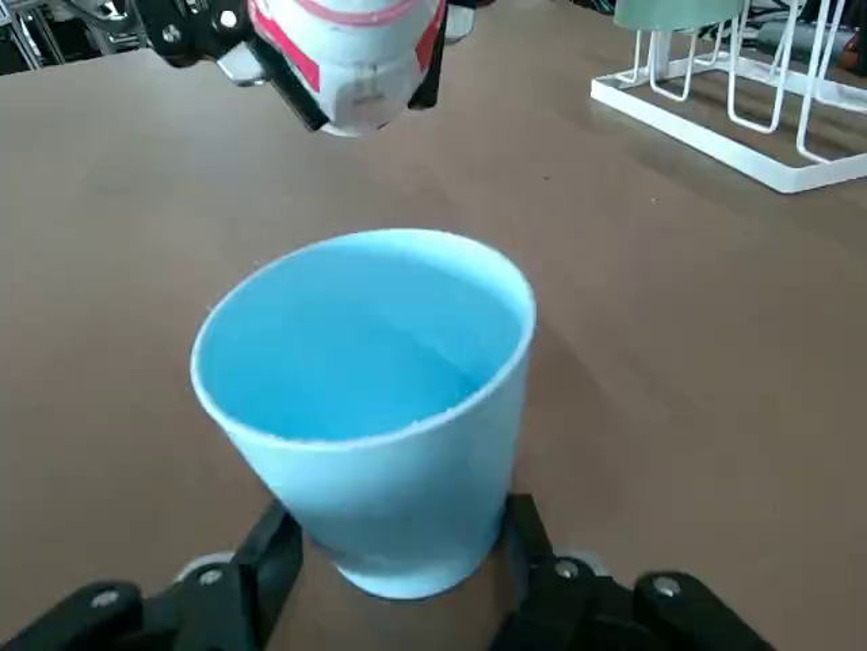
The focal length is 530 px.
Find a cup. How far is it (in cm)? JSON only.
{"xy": [366, 408], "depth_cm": 17.1}
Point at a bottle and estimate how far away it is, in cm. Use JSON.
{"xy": [350, 53], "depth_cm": 15.3}
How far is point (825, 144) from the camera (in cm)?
33.2
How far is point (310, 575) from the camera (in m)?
0.160
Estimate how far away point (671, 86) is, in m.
0.440
